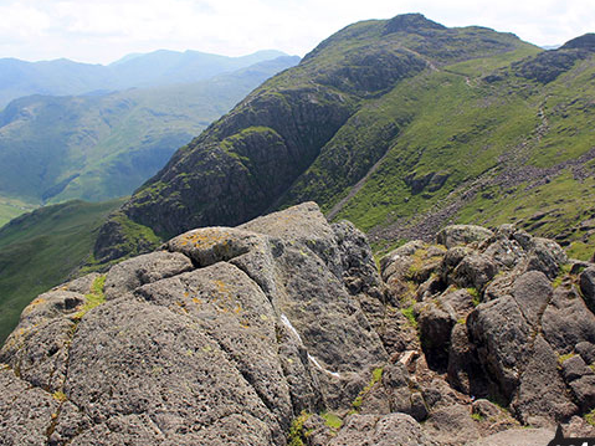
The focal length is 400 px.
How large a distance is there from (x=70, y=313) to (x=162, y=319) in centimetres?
615

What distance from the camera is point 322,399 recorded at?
58.4 ft

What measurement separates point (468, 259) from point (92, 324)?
76.8 feet

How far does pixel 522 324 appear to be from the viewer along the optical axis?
806 inches

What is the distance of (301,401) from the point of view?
1636cm

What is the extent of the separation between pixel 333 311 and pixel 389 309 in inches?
249

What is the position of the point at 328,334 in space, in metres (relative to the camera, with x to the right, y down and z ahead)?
(1.59, 5.82, 21.11)

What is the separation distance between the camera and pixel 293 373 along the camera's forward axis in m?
16.7

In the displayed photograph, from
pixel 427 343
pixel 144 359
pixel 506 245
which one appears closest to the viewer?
pixel 144 359

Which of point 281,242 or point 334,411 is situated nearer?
point 334,411

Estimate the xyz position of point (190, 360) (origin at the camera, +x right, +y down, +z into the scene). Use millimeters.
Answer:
(-3952, 5104, 14956)

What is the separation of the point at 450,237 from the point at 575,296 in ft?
66.1

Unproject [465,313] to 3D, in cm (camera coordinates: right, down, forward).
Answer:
(993, 541, 2428)

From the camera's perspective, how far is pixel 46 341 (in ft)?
51.8

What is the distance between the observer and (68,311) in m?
20.0

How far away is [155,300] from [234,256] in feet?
15.9

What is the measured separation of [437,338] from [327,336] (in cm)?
684

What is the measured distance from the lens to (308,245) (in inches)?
979

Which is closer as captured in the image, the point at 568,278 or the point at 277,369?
the point at 277,369

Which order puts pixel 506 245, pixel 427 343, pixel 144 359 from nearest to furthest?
pixel 144 359 → pixel 427 343 → pixel 506 245

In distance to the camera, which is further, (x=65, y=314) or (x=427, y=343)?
(x=427, y=343)

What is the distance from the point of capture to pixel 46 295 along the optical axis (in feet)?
71.9

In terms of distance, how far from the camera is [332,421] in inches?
660
